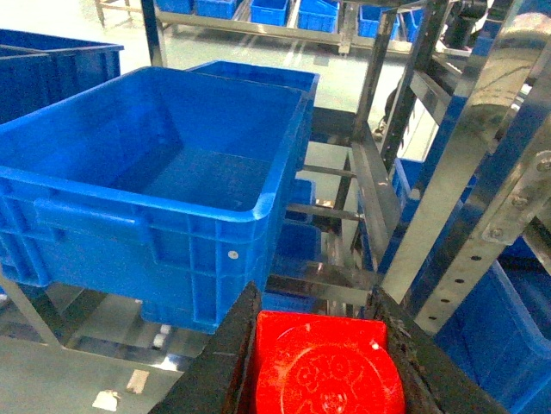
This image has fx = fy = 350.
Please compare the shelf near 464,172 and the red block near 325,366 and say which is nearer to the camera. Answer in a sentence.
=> I'd say the red block.
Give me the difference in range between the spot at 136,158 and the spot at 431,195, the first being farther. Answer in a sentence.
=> The spot at 136,158 sits 12.7 in further back.
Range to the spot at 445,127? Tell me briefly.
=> Looks like 12.6 in.
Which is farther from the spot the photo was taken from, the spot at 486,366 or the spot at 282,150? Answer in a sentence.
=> The spot at 486,366 is the more distant one.
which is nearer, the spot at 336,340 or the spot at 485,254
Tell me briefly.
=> the spot at 336,340
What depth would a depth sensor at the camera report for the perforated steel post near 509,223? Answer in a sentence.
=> I'd say 15.7 in.
